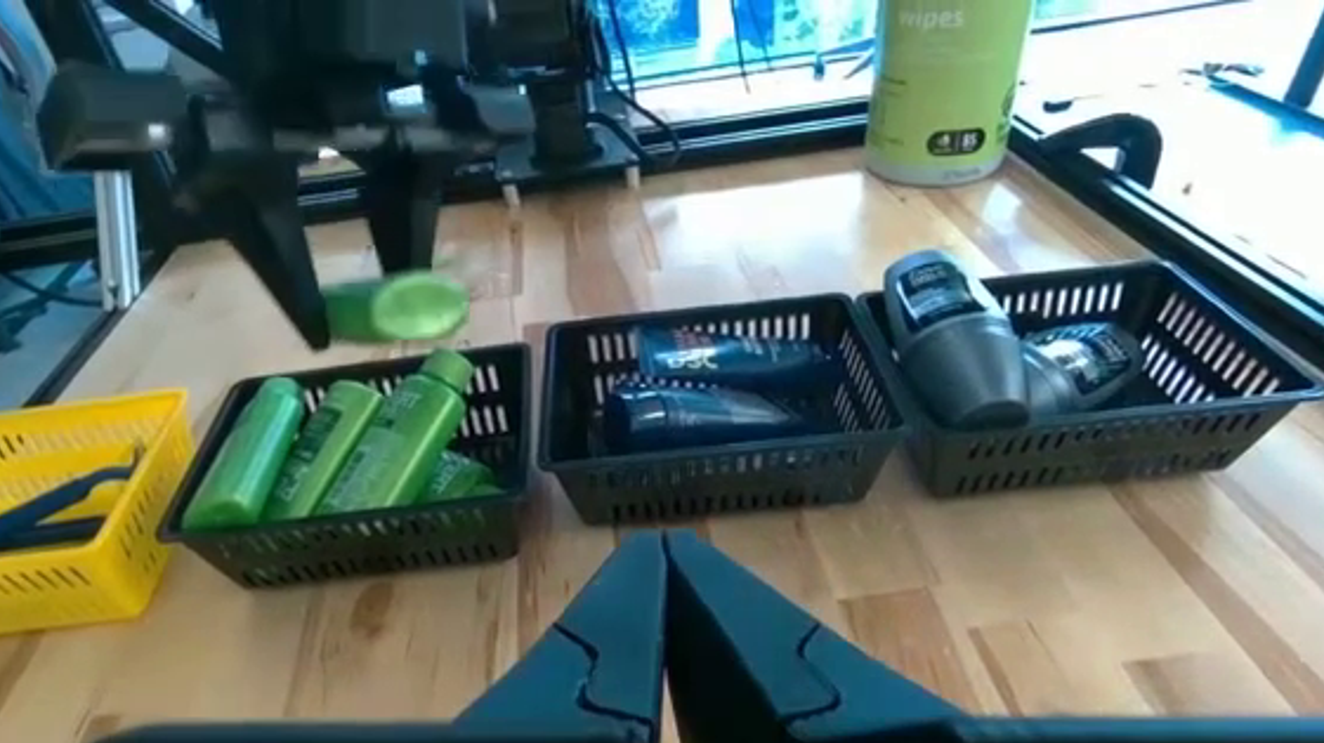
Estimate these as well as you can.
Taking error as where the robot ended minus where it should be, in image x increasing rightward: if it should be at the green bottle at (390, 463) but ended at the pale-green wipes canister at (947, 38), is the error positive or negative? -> positive
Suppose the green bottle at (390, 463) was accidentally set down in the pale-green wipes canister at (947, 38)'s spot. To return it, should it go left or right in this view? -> left
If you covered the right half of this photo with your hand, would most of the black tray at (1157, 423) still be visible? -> no
